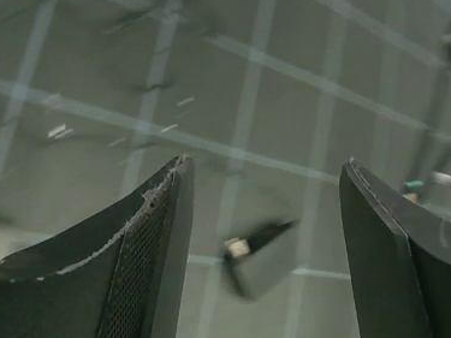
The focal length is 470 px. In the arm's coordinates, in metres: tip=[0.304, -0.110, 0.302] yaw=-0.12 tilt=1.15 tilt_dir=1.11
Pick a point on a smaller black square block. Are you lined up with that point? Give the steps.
Smaller black square block: pixel (266, 260)
Spot straight below the gripper: (51, 183)
Error right in the image ≈ 0.192 m
Error up in the image ≈ -0.071 m
Image right, in the arm's axes = (cos(yaw), sin(yaw)) = (cos(-0.12), sin(-0.12)) = (0.993, -0.120)
Image up, in the arm's axes = (-sin(yaw), cos(yaw)) = (0.120, 0.993)
Move = error right × image right + error up × image up = 0.192 × (0.993, -0.120) + (-0.071) × (0.120, 0.993) = (0.182, -0.094) m
Goal = tip + move = (0.304, -0.110) + (0.182, -0.094) = (0.486, -0.204) m
Distance to move = √(0.182² + (-0.094)²) = 0.205 m
Lined up (within 0.02 m)? 0.205 ≥ 0.02, so no
